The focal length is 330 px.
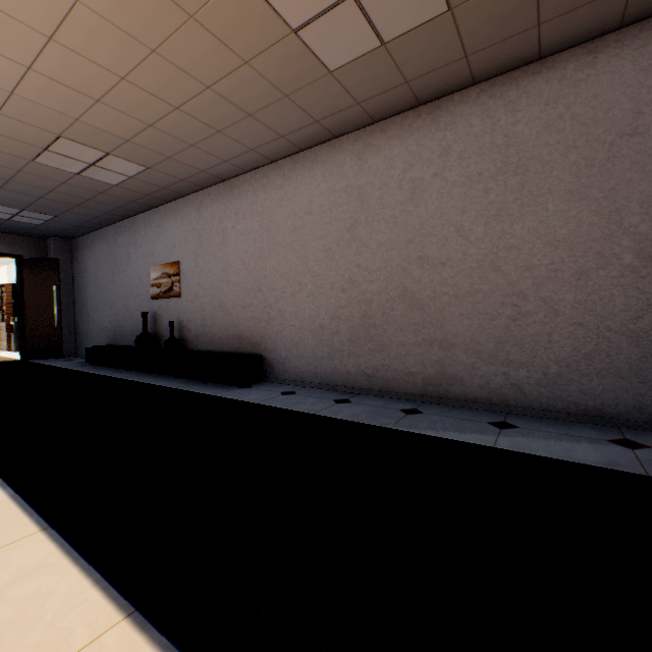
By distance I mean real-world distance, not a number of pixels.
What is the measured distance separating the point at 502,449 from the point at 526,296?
141cm

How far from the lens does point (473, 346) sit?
3.09 m

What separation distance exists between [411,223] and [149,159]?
3.50 metres

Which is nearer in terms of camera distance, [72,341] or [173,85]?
[173,85]

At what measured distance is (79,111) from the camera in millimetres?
3268

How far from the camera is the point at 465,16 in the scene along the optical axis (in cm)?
231

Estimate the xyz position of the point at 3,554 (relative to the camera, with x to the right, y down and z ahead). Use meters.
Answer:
(-1.25, 0.88, 1.26)

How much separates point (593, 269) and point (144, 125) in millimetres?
4532

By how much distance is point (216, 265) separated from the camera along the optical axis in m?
5.17

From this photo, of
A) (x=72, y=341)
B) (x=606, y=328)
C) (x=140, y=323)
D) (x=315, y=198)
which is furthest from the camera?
(x=72, y=341)

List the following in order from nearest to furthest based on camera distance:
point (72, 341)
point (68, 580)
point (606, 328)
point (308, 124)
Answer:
point (68, 580) → point (606, 328) → point (308, 124) → point (72, 341)

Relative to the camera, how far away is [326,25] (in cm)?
236

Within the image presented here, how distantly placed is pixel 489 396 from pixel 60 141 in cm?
545

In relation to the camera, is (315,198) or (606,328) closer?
(606,328)

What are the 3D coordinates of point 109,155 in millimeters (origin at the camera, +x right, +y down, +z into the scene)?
(-2750, -2167, 4141)

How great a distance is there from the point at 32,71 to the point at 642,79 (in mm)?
4809

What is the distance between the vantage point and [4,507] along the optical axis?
5.19ft

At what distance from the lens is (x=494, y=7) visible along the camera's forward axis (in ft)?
7.38

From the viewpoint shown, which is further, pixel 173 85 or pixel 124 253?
pixel 124 253

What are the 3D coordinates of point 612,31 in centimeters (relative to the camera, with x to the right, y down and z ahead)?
(216, -222, 246)

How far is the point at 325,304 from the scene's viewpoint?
402 cm

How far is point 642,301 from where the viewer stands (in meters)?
2.43

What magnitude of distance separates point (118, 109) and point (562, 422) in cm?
499
